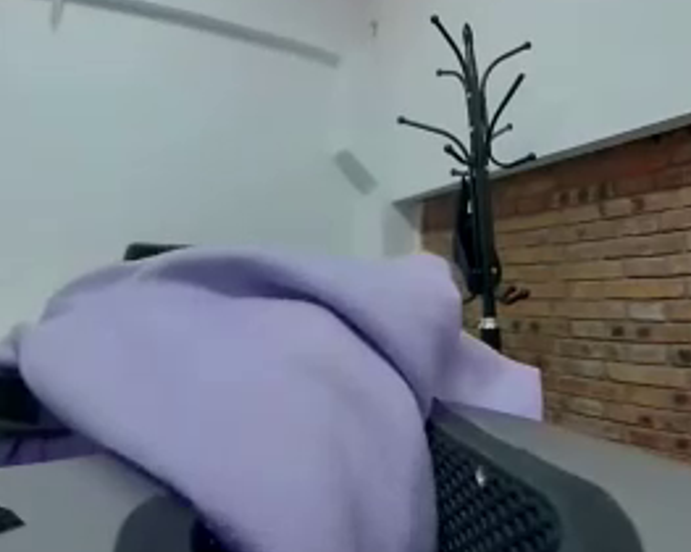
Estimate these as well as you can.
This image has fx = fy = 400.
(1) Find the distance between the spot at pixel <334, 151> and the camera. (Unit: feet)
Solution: I'd estimate 5.6 ft.
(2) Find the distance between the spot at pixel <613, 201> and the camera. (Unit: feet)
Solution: I'd estimate 3.2 ft.
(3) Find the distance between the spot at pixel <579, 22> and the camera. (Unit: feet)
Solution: I'd estimate 2.8 ft.
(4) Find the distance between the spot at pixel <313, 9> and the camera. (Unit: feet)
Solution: I'd estimate 5.3 ft.
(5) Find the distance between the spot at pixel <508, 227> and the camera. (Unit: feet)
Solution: I'd estimate 4.3 ft.
